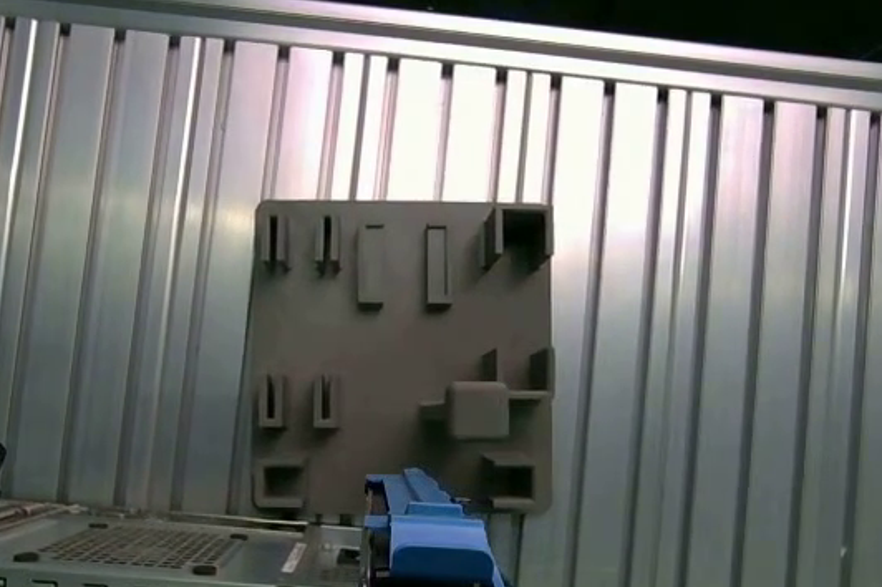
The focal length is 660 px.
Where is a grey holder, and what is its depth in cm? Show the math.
Position in the image: (398, 352)
Edge pixels: (248, 357), (553, 365)
Size in pixels = √((553 − 248)² + (365 − 357)²) = 305 px
True size ≈ 20.5 cm
Distance = focal length × true size / size in pixels = 660 × 20.5 / 305 = 44.4 cm
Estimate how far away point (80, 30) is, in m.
0.470
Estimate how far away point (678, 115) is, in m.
0.477
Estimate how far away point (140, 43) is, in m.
0.470
